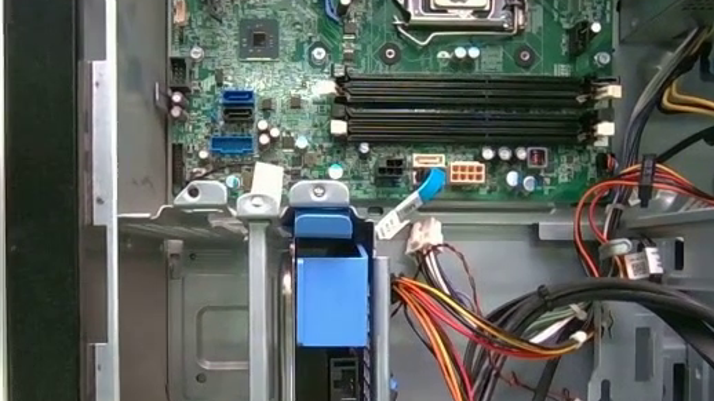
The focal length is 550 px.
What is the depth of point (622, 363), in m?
0.268
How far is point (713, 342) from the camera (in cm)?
21.2
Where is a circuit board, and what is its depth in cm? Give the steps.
Location: (262, 25)
Edge pixels: (171, 68), (608, 68)
Span in the image = 608 − 171 = 437 px
Real span ≈ 24.5 cm
Distance from the camera = focal length × real span / span in the image = 550 × 24.5 / 437 = 30.8 cm
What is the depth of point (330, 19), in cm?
30.2
